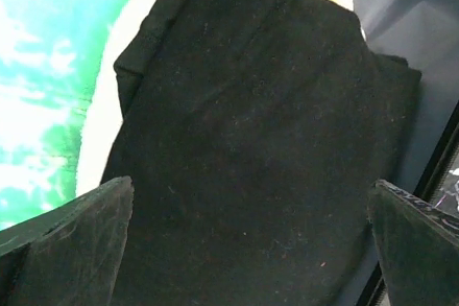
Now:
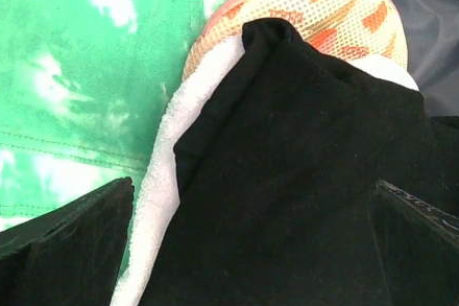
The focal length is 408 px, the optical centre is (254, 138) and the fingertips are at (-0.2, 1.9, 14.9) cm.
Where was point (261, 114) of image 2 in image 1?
[196, 25]
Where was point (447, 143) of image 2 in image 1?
[389, 74]
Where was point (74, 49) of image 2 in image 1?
out of view
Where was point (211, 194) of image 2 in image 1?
[152, 108]
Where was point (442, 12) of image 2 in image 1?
out of view
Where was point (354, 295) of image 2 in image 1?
[303, 215]
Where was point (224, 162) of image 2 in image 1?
[164, 74]
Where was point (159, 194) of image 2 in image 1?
[103, 118]
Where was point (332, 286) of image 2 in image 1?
[280, 205]
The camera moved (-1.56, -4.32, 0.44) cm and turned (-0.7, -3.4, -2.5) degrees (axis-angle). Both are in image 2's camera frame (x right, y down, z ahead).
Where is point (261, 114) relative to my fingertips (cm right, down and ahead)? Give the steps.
In image 1: (196, 25)
Lens distortion: small
With the camera's turn undone = (196, 25) rotated by (0.7, 3.4, 2.5) degrees = (225, 18)
Parallax in y = 18 − 114 = -96 px
Pixels from centre = 18 − 138 = -120 px
Depth = (focal length × move down − pixels from centre × move ahead) ÷ parallax = (408 × (-4.32) − (-120) × 0.44) ÷ (-96) = (-1762.56 − (-52.8)) ÷ (-96) = -1709.76 ÷ (-96) = 17.8 cm
Right of the camera = (x − centre x) × depth ÷ focal length = (261 − 254) × 17.8 ÷ 408 = 0.3 cm
Down from the camera = (y − centre y) × depth ÷ focal length = (114 − 138) × 17.8 ÷ 408 = -1.0 cm
From the fingertips = (right, down, depth) − fingertips = (0.3, -1.0, 17.8) − (-0.2, 1.9, 14.9) = (0.5, -2.9, 2.9) cm
Between the fingers? no
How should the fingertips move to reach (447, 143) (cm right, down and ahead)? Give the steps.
In image 1: (389, 74)
Lens distortion: small
With the camera's turn undone = (389, 74) rotated by (0.7, 3.4, 2.5) degrees = (420, 74)
Parallax in y = 74 − 143 = -69 px
Pixels from centre = 74 − 138 = -64 px
Depth = (focal length × move down − pixels from centre × move ahead) ÷ parallax = (408 × (-4.32) − (-64) × 0.44) ÷ (-69) = (-1762.56 − (-28.16)) ÷ (-69) = -1734.4 ÷ (-69) = 25.1 cm
Right of the camera = (x − centre x) × depth ÷ focal length = (447 − 254) × 25.1 ÷ 408 = 11.9 cm
Down from the camera = (y − centre y) × depth ÷ focal length = (143 − 138) × 25.1 ÷ 408 = 0.3 cm
From the fingertips = (right, down, depth) − fingertips = (11.9, 0.3, 25.1) − (-0.2, 1.9, 14.9) = (12.1, -1.6, 10.2) cm
Between the fingers? no
